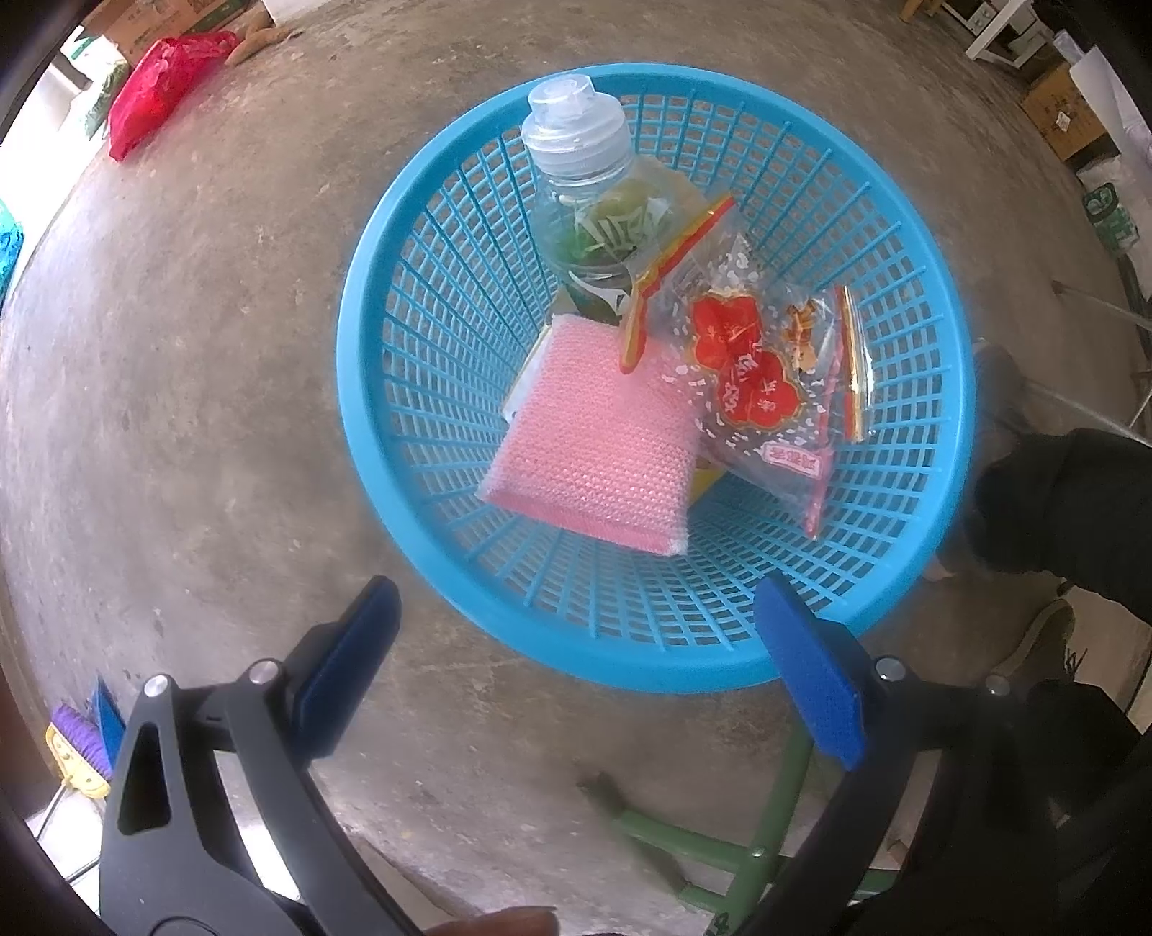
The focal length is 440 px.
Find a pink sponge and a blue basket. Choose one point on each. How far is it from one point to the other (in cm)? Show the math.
Pink sponge: pixel (597, 453), depth ~ 18.3 cm
Blue basket: pixel (450, 287), depth ~ 19.0 cm
Difference in the image plane ~ 10.3 cm
Depth difference = 19.0 - 18.3 = 0.7 cm
Total distance = sqrt(difference in the image plane**2 + depth difference**2) = sqrt(10.3**2 + 0.7**2) = 10.3 cm
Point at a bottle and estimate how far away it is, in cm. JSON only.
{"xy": [605, 199], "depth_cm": 16.0}
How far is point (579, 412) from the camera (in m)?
0.190
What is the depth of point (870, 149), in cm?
36.8
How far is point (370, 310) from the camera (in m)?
0.136
